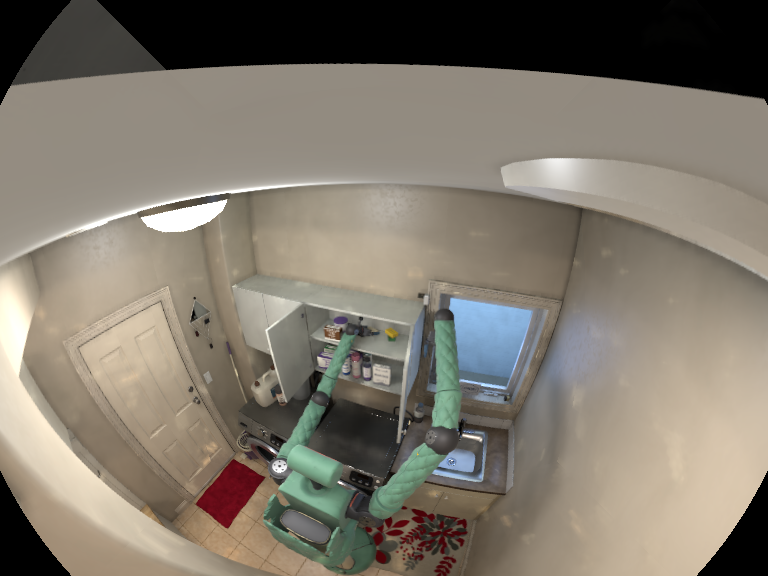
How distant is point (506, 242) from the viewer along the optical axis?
135.0cm

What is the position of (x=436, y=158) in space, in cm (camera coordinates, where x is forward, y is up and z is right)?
(6.9, 3.9, 1.6)

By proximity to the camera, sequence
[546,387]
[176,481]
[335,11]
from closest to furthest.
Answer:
[335,11], [546,387], [176,481]

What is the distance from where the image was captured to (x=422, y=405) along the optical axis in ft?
6.247

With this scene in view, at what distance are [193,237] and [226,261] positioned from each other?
38.6cm

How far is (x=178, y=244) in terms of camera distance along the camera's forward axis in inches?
61.24

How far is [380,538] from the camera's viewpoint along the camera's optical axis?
1551 millimetres

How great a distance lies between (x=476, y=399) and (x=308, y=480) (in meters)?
1.430

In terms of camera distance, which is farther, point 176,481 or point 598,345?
point 176,481

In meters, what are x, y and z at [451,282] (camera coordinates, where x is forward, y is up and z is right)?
(1.554, 0.034, 0.419)

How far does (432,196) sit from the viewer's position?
1.407 metres

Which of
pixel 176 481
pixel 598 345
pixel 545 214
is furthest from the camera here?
pixel 176 481

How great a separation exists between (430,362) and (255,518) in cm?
237.9

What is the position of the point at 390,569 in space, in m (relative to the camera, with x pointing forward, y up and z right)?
(1.240, -2.431, 0.056)

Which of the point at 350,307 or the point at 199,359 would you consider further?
the point at 199,359

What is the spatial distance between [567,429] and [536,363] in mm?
703

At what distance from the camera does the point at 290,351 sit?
153.9 cm

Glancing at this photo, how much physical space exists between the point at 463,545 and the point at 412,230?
2.778 metres

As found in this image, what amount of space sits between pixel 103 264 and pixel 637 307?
9.064 feet

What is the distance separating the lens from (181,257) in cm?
160.4

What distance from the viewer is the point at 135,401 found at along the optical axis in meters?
1.186

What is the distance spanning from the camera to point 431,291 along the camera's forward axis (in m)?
1.608

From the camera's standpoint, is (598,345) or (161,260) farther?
(161,260)
